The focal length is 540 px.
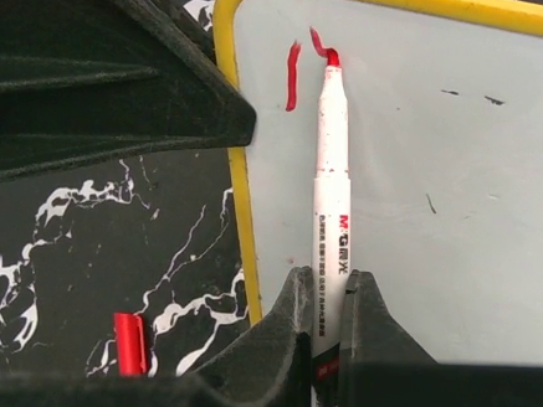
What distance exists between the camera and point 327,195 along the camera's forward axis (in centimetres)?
13.5

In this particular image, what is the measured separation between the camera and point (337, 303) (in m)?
0.12

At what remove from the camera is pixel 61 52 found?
136mm

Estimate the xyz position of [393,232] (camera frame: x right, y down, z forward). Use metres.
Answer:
(0.041, 0.010, 0.178)

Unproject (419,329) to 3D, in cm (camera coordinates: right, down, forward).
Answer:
(5.8, 4.9, 20.4)

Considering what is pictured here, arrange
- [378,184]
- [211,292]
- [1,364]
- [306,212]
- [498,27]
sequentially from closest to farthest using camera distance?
[498,27]
[378,184]
[306,212]
[211,292]
[1,364]

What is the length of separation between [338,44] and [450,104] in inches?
1.33

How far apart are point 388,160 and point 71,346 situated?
0.25 metres

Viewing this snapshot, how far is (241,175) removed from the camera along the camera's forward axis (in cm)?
19.2

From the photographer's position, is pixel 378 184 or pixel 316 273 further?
pixel 378 184

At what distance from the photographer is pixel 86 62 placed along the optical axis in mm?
139

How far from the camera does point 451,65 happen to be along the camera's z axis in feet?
0.43

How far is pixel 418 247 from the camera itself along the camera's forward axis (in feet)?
0.58

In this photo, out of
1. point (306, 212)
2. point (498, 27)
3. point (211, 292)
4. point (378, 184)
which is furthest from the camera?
point (211, 292)

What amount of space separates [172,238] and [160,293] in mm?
33

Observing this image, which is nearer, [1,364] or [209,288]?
[209,288]

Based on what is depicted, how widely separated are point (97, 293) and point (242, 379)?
0.932 ft

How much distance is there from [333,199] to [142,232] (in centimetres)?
23.0

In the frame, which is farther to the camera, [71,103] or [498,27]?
[71,103]

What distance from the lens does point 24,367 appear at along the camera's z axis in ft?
1.13

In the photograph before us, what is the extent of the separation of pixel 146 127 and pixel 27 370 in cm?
24.8

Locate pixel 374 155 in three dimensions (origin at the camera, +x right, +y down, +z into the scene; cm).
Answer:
(3.1, -1.5, 16.1)

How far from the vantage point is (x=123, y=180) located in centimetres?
35.6
